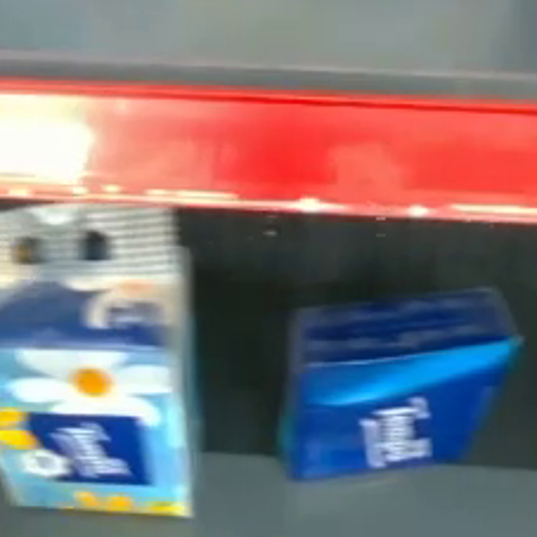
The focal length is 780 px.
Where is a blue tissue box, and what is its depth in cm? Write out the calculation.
Location: (400, 363)
Endpoints: (290, 396), (506, 371)
Size in pixels = √((506 - 290)² + (396 - 371)²) = 217 px
Physical size ≈ 14.1 cm
Depth = focal length · physical size / size in pixels = 780 · 14.1 / 217 = 50.7 cm
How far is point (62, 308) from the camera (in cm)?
43.2
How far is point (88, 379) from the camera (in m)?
0.435
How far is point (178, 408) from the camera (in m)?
0.454
